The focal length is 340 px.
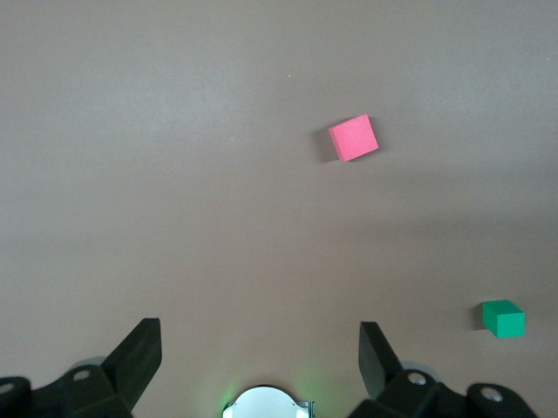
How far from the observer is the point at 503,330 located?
624 millimetres

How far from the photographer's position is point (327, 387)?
2.385ft

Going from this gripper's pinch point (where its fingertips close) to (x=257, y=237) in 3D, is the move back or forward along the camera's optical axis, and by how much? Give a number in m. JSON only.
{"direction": "forward", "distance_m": 0.490}

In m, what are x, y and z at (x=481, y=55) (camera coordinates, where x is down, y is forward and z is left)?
(-0.265, 0.563, -0.336)

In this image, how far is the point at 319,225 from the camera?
2.112 ft

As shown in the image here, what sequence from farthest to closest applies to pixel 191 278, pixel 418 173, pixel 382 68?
pixel 191 278
pixel 418 173
pixel 382 68

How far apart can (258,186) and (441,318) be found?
452 mm

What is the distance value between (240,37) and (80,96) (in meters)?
0.31

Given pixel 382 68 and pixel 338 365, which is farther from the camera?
pixel 338 365

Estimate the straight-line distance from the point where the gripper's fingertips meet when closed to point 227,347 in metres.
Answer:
0.60

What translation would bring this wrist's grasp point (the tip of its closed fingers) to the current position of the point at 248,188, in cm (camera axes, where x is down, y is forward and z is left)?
(-10.7, 46.9, 5.1)

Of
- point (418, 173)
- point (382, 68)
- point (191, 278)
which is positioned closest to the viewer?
point (382, 68)

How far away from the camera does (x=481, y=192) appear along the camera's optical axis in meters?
0.62

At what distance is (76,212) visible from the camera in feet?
2.16

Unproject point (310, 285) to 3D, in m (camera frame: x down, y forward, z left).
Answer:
(0.144, 0.673, -0.058)

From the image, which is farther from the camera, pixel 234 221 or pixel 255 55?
pixel 234 221

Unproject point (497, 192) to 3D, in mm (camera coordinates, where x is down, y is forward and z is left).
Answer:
(-38, 615, -396)

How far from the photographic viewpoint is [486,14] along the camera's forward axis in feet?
1.80

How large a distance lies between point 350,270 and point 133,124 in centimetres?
49.0

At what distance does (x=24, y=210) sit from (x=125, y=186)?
0.21m

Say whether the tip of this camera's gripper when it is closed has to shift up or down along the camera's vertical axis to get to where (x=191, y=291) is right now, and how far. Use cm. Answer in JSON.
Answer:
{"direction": "down", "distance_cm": 9.8}

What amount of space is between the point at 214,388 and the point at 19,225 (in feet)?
1.73

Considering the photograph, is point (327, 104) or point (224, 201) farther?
point (224, 201)

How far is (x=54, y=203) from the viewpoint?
0.66 metres

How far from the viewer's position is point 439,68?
571 mm

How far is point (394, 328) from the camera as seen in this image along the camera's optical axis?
68.8 centimetres

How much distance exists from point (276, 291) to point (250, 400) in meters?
0.25
